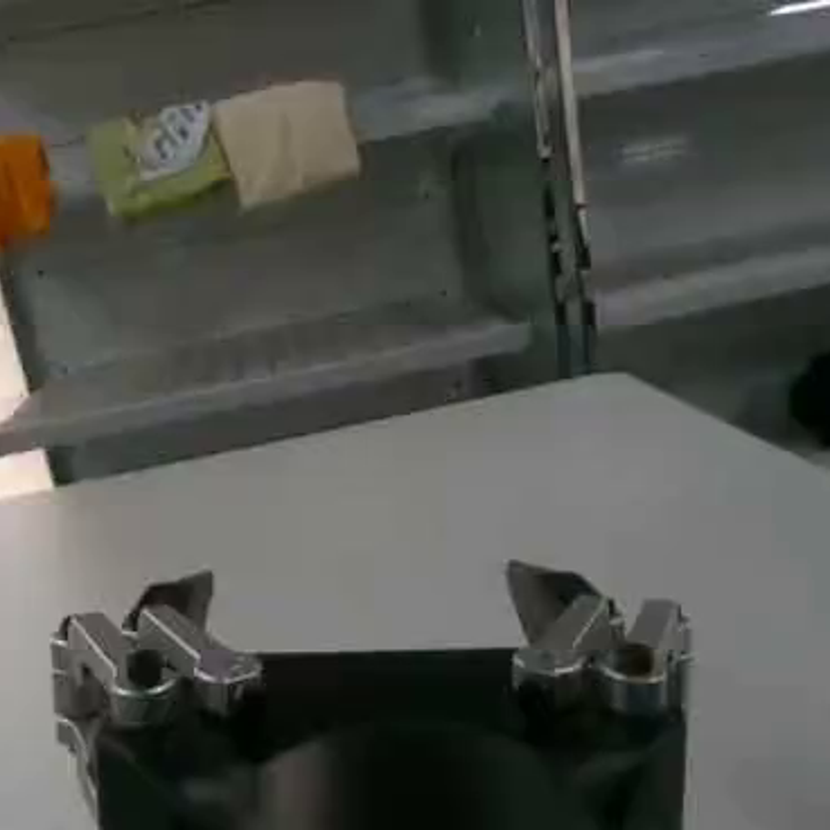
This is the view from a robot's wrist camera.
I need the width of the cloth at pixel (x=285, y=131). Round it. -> Roughly 19 centimetres.
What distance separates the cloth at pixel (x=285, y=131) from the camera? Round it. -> Roughly 110 centimetres.
